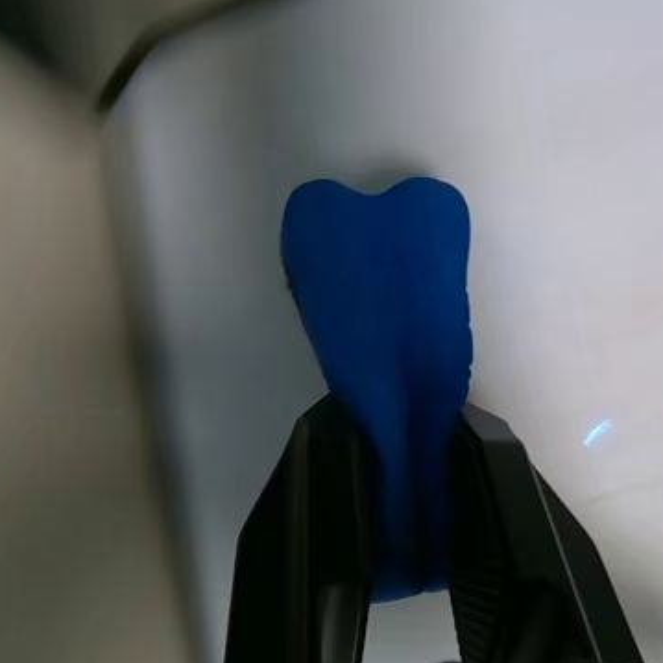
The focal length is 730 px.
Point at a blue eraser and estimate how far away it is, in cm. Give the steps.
Position in the image: (377, 265)
Edge pixels: (374, 196), (388, 598)
Size in the image = √((388 − 374)² + (598 − 196)²) = 402 px
True size ≈ 6.6 cm
Distance = focal length × true size ÷ size in the image = 730 × 6.6 ÷ 402 = 12.0 cm
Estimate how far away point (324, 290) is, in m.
0.120
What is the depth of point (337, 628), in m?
0.084
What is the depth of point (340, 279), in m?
0.120
